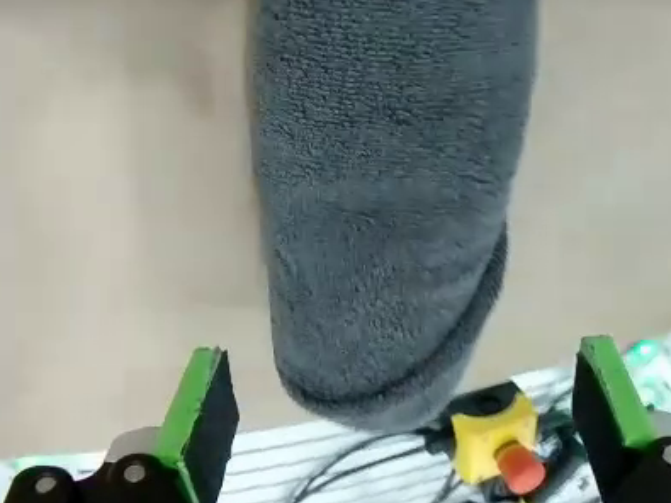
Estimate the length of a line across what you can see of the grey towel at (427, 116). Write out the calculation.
Real span ≈ 8.2 cm
Edges: (250, 99), (526, 126)
Span in the image = sqrt((526 - 250)^2 + (126 - 99)^2) = 277 px
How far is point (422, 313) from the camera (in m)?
0.192
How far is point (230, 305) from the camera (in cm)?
25.2
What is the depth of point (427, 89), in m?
0.157
